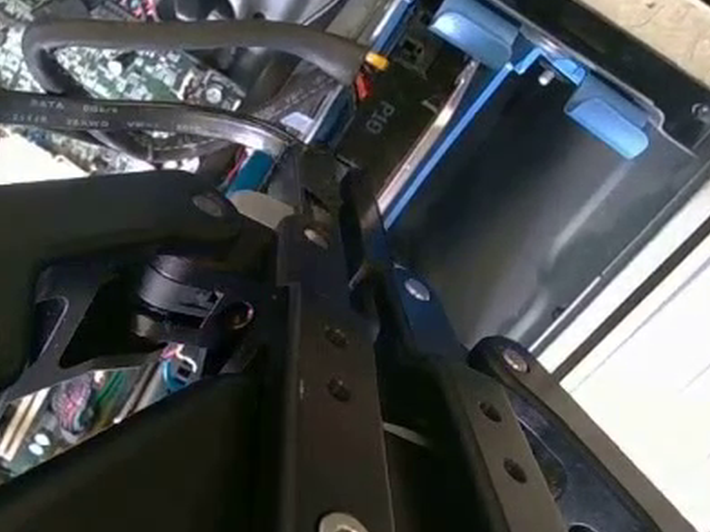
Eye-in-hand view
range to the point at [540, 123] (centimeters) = 24.6
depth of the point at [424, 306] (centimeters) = 12.1
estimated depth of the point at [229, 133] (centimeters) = 15.2
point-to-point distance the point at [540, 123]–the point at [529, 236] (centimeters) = 5.7
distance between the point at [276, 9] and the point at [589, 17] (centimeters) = 17.6
